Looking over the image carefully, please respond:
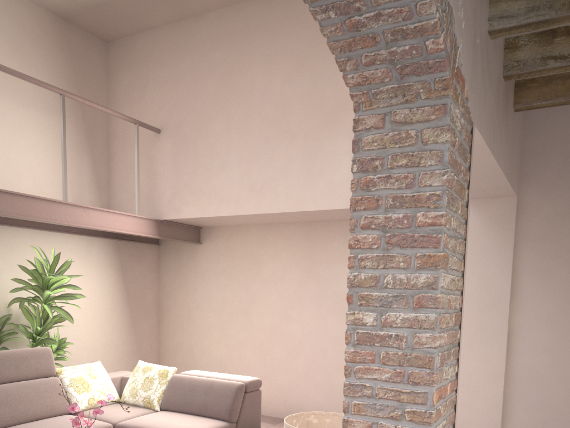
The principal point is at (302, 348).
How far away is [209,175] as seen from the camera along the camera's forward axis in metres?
5.27

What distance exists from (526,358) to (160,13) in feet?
16.0

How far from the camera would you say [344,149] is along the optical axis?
179 inches

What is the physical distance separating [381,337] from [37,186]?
465 centimetres

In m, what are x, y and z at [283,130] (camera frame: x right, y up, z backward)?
(-0.18, 2.09, -4.81)

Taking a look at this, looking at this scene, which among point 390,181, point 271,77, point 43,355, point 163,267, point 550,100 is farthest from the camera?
point 163,267

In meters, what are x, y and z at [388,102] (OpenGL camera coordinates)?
(0.34, 0.97, -1.98)

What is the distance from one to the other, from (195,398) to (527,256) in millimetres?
2955

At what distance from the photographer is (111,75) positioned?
5811 mm

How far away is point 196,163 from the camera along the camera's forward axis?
5.34 metres

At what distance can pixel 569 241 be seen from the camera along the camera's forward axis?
3759 mm

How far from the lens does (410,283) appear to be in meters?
2.00

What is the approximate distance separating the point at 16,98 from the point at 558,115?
16.0 feet

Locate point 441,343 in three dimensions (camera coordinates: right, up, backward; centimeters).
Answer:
(55, 2, -201)

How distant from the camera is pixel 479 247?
3.99m

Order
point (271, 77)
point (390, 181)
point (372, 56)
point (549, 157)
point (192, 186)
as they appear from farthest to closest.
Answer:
point (192, 186) > point (271, 77) > point (549, 157) > point (390, 181) > point (372, 56)

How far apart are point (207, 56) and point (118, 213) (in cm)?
185

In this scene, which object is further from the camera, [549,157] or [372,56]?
[549,157]

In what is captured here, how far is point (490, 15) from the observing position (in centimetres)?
233

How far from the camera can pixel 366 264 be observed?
208 cm

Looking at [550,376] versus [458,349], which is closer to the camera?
[458,349]

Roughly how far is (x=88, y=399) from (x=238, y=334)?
82.7 inches

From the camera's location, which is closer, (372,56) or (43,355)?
(372,56)
